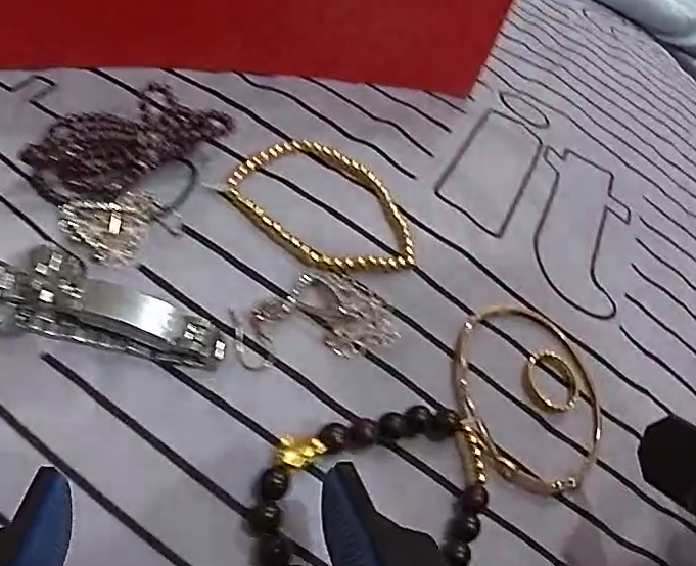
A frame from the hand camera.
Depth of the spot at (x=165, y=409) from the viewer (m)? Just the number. 0.141
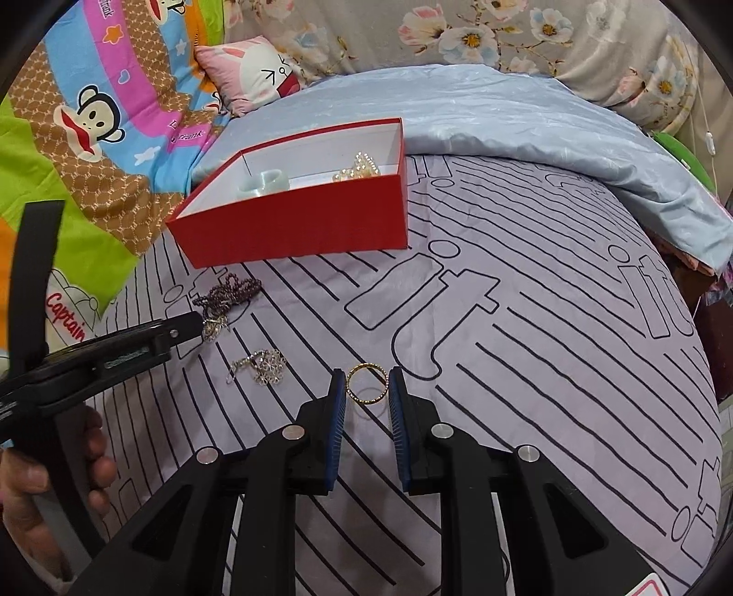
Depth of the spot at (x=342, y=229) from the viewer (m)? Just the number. 0.215
